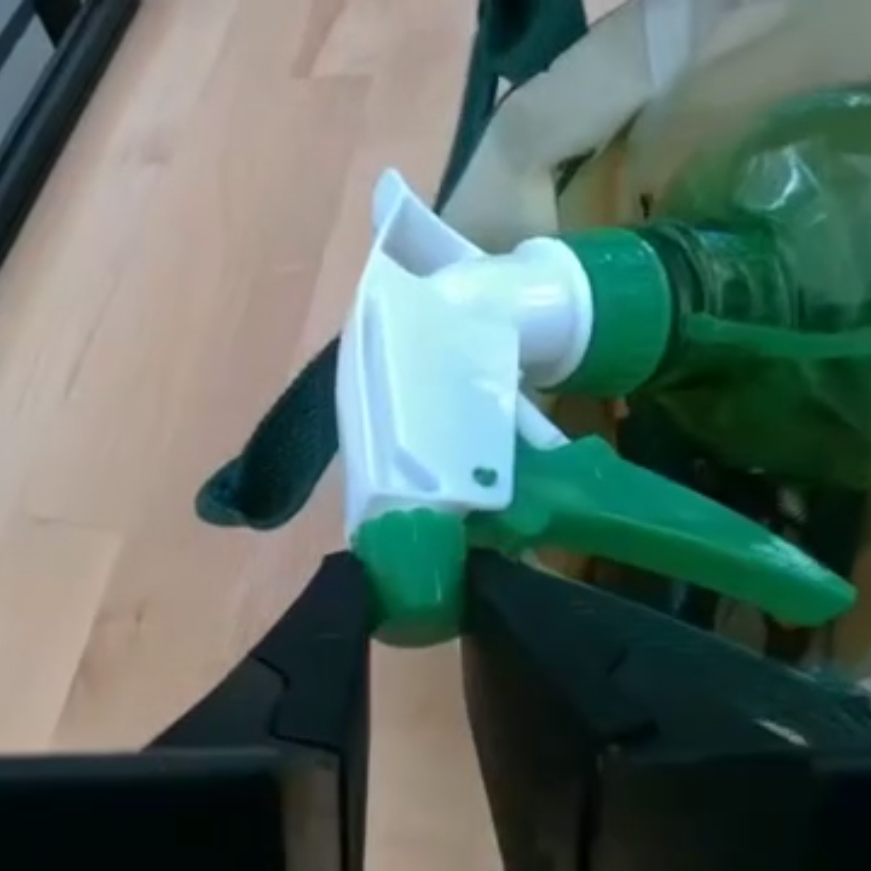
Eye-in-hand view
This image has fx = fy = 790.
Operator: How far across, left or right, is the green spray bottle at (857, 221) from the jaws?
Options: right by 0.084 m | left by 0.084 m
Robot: right by 0.084 m
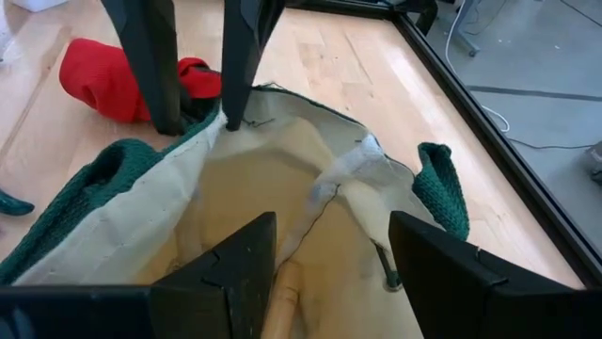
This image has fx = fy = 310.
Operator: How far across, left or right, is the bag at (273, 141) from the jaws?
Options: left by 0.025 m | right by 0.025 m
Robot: left by 0.025 m
